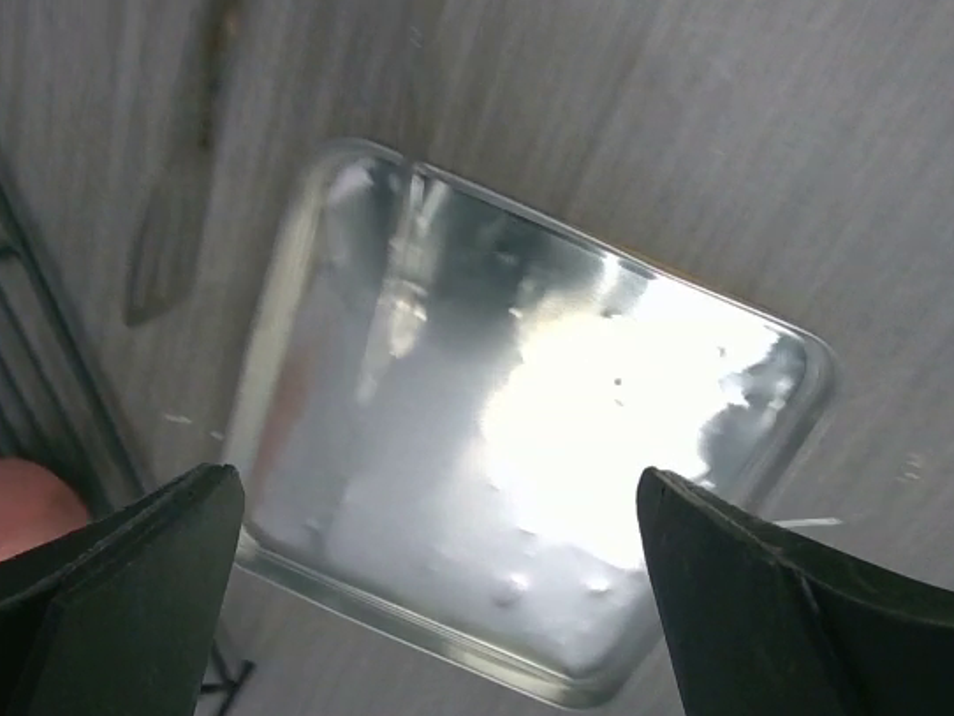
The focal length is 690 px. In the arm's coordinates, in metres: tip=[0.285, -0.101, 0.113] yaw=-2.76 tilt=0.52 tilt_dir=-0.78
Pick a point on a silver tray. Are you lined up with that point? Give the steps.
Silver tray: at (462, 396)
Where the gripper would land: (504, 338)
Offset right in the picture ≈ -0.015 m
Offset up in the picture ≈ -0.023 m
Picture right, in the arm's axes = (cos(yaw), sin(yaw)) = (cos(-2.76), sin(-2.76)) = (-0.928, -0.372)
Picture up, in the arm's axes = (-sin(yaw), cos(yaw)) = (0.372, -0.928)
Move = offset right × picture right + offset up × picture up = -0.015 × (-0.928, -0.372) + (-0.023) × (0.372, -0.928) = (0.005, 0.027) m
Goal = tip + move = (0.285, -0.101) + (0.005, 0.027) = (0.290, -0.074) m
Distance to move = √(0.005² + 0.027²) = 0.027 m
Lined up (within 0.02 m)? 0.027 ≥ 0.02, so no
